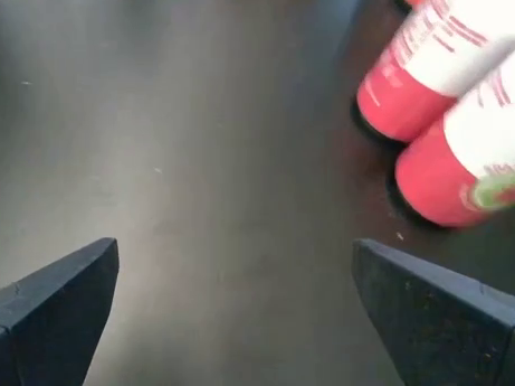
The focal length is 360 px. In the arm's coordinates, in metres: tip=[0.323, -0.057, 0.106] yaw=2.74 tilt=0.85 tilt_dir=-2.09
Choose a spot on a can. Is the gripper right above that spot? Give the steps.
Can: pixel (460, 31)
Where the gripper would land: (204, 317)
Offset right in the picture ≈ 0.122 m
Offset up in the picture ≈ 0.126 m
Picture right, in the arm's axes = (cos(yaw), sin(yaw)) = (cos(2.74), sin(2.74)) = (-0.920, 0.391)
Picture up, in the arm's axes = (-sin(yaw), cos(yaw)) = (-0.391, -0.920)
Move = offset right × picture right + offset up × picture up = 0.122 × (-0.920, 0.391) + 0.126 × (-0.391, -0.920) = (-0.162, -0.068) m
Target = tip + move = (0.323, -0.057) + (-0.162, -0.068) = (0.161, -0.125) m
Distance to move = √((-0.162)² + (-0.068)²) = 0.176 m
Lined up (within 0.02 m)? 0.176 ≥ 0.02, so no
